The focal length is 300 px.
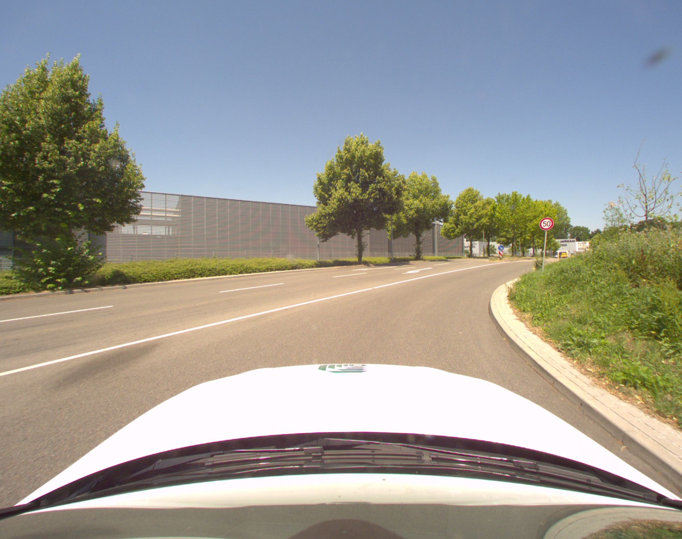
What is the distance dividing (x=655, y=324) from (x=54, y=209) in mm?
15780

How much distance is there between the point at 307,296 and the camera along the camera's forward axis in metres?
9.44

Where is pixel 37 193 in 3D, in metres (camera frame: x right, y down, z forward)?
(-10.19, -2.52, 9.72)

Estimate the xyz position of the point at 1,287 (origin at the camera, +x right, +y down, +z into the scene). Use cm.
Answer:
(-1397, 71, 1209)

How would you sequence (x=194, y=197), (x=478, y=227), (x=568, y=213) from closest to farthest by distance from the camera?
(x=194, y=197), (x=478, y=227), (x=568, y=213)

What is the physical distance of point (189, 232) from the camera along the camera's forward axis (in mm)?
31210

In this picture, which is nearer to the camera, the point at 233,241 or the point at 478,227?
the point at 233,241

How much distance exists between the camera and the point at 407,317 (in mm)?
6743

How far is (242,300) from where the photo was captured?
345 inches

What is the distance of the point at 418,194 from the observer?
1152 inches

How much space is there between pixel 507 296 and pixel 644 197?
24.4 feet

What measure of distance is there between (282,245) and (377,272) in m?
21.7

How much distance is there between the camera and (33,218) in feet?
34.2

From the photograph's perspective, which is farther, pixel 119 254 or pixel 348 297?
pixel 119 254

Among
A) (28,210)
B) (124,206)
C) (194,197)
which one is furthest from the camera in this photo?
(194,197)

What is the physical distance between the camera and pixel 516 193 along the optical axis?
3573 centimetres

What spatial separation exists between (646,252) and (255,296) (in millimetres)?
10692

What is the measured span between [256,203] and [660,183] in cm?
3301

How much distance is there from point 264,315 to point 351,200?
1585 cm

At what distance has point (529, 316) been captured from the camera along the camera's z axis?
20.2 ft

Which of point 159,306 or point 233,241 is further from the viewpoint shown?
point 233,241

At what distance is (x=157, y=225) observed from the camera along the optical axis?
29710mm

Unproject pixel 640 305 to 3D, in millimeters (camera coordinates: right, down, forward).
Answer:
(4880, 568, 4899)
